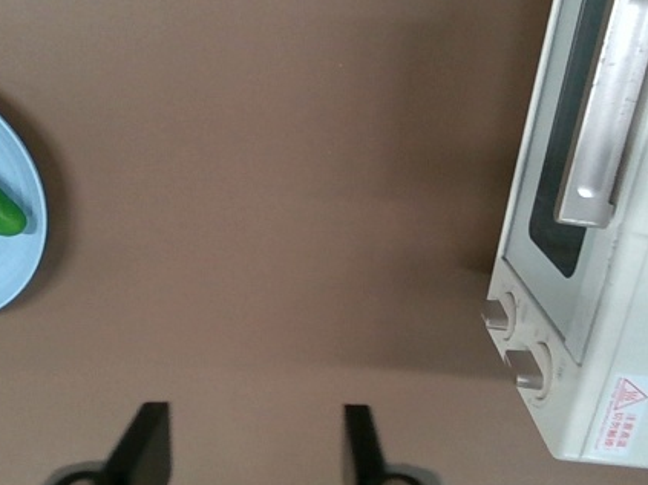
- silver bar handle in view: True
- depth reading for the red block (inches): Not in view
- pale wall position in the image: Not in this picture
